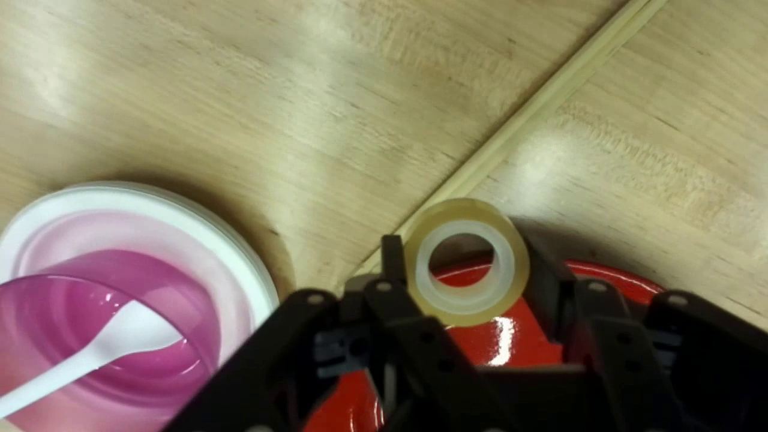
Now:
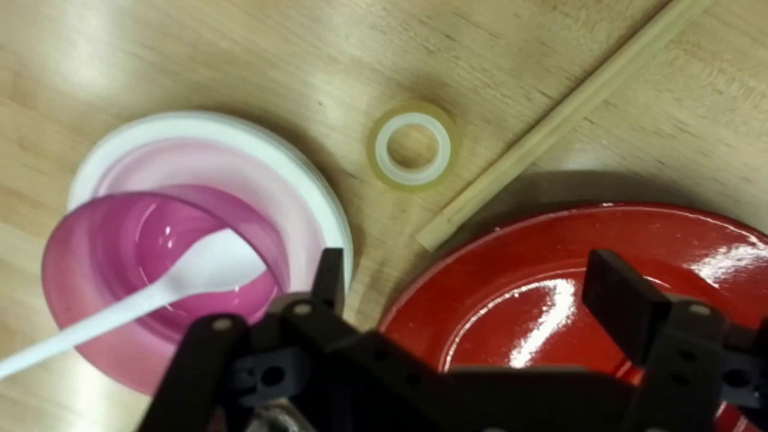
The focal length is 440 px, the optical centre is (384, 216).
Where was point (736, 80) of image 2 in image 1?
[622, 141]
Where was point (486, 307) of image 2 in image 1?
hidden
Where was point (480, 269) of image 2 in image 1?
hidden
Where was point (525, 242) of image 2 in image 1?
hidden
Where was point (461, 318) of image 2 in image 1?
hidden
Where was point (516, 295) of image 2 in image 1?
hidden
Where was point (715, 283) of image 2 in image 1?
hidden
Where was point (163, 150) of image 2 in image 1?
[81, 222]
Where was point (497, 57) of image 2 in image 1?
[401, 124]
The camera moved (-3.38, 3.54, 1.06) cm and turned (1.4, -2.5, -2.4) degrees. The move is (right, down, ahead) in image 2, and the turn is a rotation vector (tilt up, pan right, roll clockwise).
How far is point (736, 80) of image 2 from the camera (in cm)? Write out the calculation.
Match in image 1: (622, 141)
Lens distortion: small
With the camera's turn undone = (622, 141) rotated by (-1.4, 2.5, 2.4) degrees = (649, 161)
Shift in x = 649 - 736 = -87 px
Pixels from centre = 649 - 384 = 265 px
Depth = (focal length * move right - pixels from centre * move ahead) / shift = (440 * (-3.38) - 265 * 1.06) / (-87) = (-1487.2 - 280.9) / (-87) = -1768.1 / (-87) = 20.3 cm
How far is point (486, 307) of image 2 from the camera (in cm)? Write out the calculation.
Match in image 1: hidden, so can't triangulate
Estimated depth ≈ 25.3 cm
